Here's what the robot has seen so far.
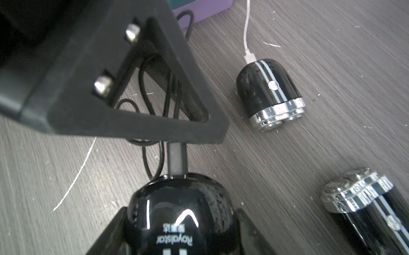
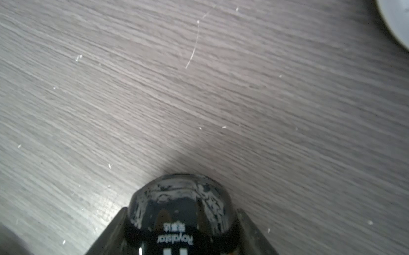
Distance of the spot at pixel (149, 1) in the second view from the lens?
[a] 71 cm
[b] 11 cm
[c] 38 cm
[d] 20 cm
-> [b] 11 cm
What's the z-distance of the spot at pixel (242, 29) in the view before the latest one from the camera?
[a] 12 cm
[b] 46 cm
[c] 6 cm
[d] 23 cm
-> [d] 23 cm
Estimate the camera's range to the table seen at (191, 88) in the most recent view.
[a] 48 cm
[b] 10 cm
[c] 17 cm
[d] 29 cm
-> [b] 10 cm
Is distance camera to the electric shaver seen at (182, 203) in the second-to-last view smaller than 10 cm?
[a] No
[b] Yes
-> [b] Yes
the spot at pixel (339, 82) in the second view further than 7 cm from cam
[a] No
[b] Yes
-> [b] Yes
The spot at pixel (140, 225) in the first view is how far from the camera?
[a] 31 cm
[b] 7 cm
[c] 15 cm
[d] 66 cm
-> [b] 7 cm
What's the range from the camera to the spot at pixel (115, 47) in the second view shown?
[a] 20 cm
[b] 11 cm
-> [b] 11 cm
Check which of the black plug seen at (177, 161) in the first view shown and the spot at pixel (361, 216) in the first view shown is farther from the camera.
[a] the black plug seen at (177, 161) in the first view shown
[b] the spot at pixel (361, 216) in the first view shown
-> [b] the spot at pixel (361, 216) in the first view shown
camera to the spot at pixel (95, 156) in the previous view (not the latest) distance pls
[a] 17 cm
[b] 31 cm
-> [a] 17 cm
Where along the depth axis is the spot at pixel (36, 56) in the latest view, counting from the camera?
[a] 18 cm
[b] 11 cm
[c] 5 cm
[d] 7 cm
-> [b] 11 cm
